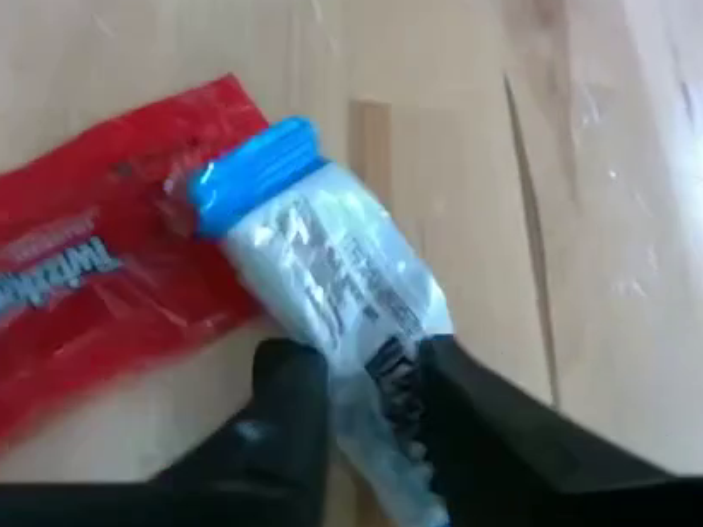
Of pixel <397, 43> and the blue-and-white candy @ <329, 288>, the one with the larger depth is pixel <397, 43>.
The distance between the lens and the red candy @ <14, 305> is ninety-one millimetres.
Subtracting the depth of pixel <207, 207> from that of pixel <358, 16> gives forty-two millimetres.
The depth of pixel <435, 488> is ninety-four millimetres.
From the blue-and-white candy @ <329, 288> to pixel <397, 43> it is seventy-one millimetres.
